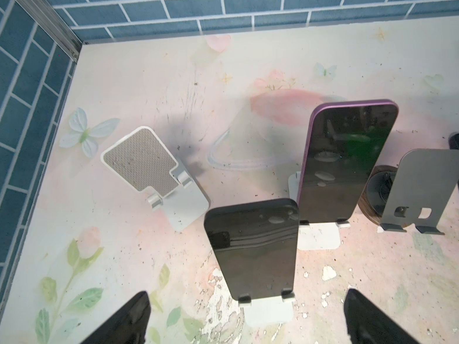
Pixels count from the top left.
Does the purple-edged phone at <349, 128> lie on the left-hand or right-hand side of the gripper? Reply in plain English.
The purple-edged phone at <349, 128>? right.
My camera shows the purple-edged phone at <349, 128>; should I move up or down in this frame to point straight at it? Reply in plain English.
Should be up.
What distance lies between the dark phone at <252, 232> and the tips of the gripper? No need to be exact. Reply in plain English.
That's about 6 centimeters.
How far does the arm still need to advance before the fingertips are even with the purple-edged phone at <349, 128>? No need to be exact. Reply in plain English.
11 centimeters more.
